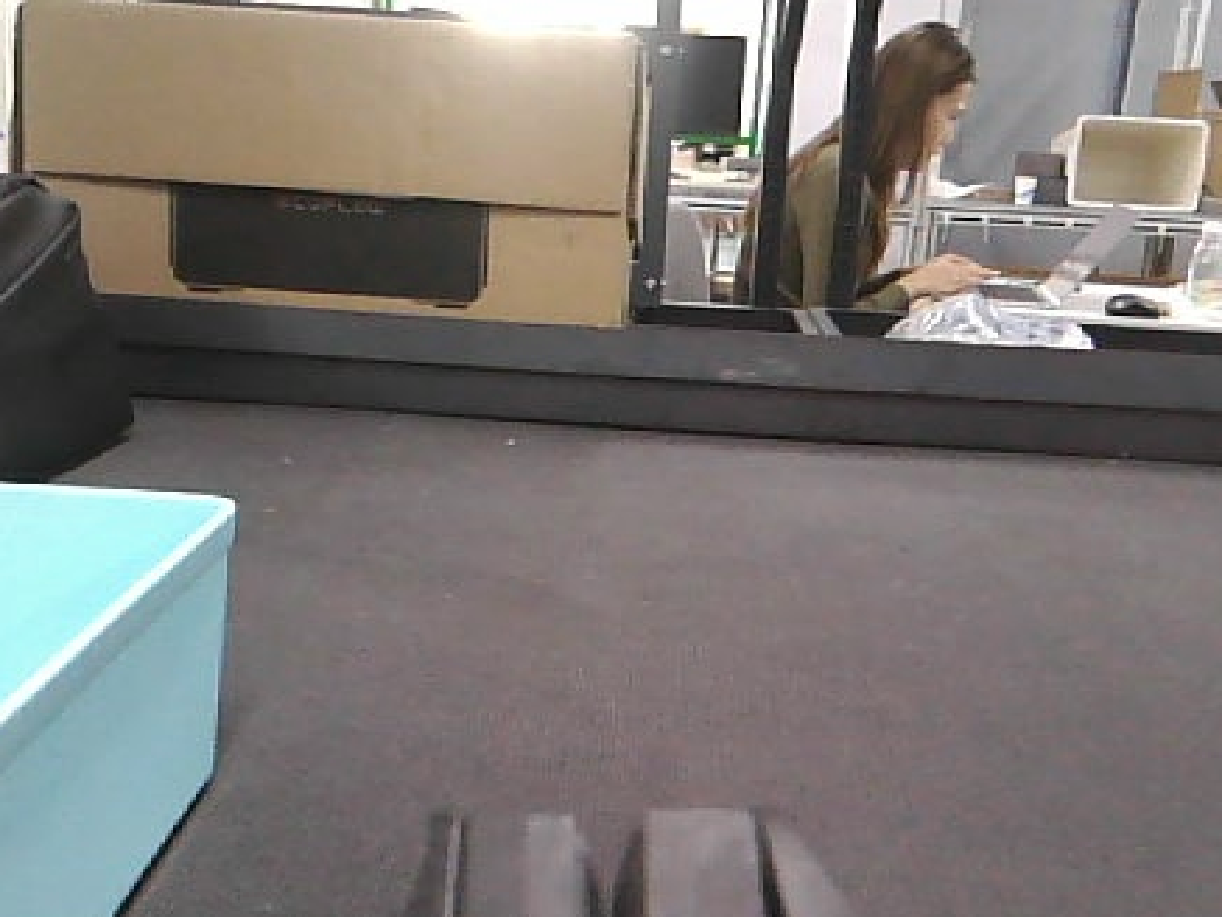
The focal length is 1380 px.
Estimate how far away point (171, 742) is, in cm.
44.2
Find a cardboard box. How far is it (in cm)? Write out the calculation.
Location: (426, 166)
Edge pixels: (22, 138), (638, 179)
Size in pixels = √((638 − 22)² + (179 − 138)²) = 617 px
Physical size ≈ 46.8 cm
Depth = focal length × physical size / size in pixels = 1380 × 46.8 / 617 = 104.7 cm
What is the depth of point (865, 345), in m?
1.04
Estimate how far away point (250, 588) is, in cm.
69.7
